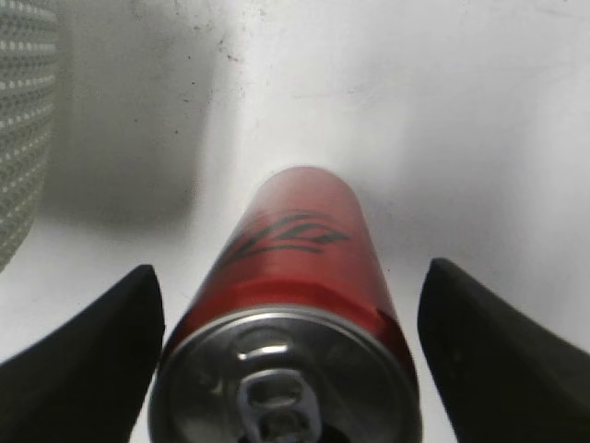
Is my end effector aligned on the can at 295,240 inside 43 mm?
yes
